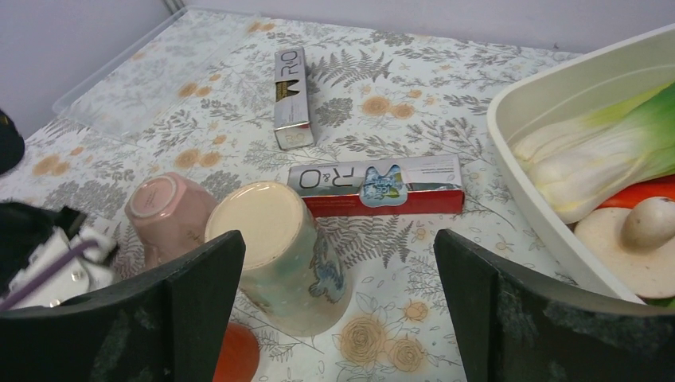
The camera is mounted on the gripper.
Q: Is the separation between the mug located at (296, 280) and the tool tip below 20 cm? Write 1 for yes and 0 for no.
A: 1
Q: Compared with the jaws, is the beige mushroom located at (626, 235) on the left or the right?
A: Right
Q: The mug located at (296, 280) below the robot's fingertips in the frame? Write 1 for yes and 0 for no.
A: 1
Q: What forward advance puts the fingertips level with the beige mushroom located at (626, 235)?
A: Roughly 6.3 cm
